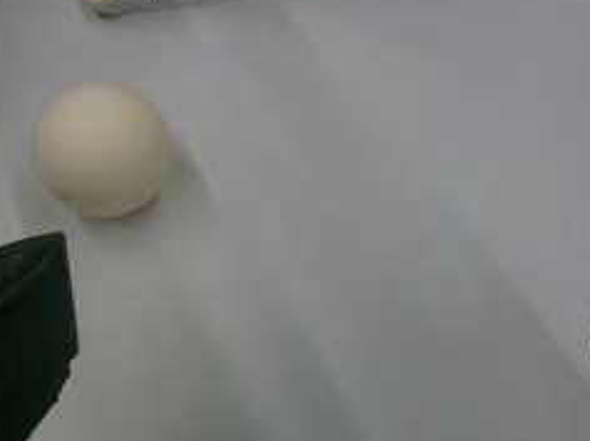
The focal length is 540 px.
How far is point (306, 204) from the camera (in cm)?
18.1
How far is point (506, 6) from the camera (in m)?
0.247
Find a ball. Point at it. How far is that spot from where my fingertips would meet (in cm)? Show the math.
Where the fingertips would meet: pixel (331, 251), depth: about 11.2 cm
Ball: pixel (102, 149), depth: about 14.4 cm
Ahead = object depth - fingertip depth = 14.4 - 11.2 = 3.2 cm
Right of the fingertips: about -5.9 cm
Down from the fingertips: about -2.5 cm
Distance = sqrt(ahead^2 + right^2 + down^2) = sqrt(3.2^2 + (-5.9)^2 + (-2.5)^2) = 7.2 cm
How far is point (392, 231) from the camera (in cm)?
17.8
